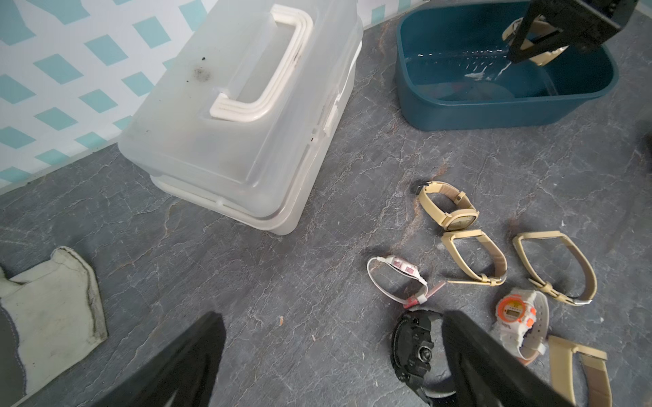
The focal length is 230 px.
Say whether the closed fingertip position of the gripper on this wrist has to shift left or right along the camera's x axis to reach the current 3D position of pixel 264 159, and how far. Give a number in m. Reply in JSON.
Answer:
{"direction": "left", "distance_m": 0.050}

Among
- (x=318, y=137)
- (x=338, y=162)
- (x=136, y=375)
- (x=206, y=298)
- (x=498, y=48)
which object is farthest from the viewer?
(x=498, y=48)

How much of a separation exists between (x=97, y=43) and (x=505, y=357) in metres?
0.46

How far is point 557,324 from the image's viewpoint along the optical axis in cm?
23.3

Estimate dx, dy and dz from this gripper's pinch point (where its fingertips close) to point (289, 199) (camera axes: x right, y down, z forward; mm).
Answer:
(-37, -49, 119)

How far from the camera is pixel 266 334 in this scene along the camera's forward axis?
0.24 metres

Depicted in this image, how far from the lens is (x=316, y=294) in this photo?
10.09 inches

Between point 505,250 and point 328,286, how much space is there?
0.21 metres

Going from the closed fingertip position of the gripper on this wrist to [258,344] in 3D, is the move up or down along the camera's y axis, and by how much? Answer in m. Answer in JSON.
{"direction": "down", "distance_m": 0.096}

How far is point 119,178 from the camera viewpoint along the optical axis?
12.89 inches

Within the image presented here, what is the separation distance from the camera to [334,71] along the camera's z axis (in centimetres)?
24.1

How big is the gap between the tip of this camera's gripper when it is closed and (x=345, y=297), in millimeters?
168

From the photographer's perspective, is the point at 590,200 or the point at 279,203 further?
the point at 590,200

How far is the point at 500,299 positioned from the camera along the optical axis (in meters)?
0.24

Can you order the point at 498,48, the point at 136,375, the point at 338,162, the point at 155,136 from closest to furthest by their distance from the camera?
the point at 136,375 < the point at 155,136 < the point at 338,162 < the point at 498,48

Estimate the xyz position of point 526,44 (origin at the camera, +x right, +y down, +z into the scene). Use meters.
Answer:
(0.238, -0.173, 0.274)

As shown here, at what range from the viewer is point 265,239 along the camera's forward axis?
0.28 metres

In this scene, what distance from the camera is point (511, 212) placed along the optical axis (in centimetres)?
27.6

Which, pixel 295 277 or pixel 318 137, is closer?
pixel 318 137

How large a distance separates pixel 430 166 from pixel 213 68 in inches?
10.58

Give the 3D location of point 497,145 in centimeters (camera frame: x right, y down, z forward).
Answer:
(22.9, -6.6, 30.8)

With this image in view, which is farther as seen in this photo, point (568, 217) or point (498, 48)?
point (498, 48)

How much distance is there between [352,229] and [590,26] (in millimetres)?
291

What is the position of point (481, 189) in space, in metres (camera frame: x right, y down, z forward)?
(0.193, -0.010, 0.289)

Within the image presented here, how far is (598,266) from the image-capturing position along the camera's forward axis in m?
0.25

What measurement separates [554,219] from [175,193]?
16.68 inches

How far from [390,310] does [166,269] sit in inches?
10.52
